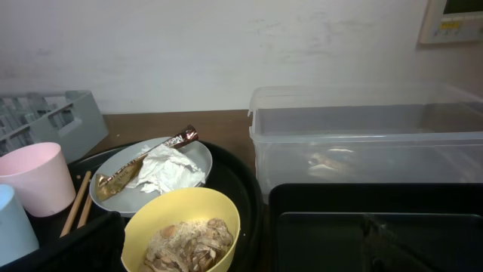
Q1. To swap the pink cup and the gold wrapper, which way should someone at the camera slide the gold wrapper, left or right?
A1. Left

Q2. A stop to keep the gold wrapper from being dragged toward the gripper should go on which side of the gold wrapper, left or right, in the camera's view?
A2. Right

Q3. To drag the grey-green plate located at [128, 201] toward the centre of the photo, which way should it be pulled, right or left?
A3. Right

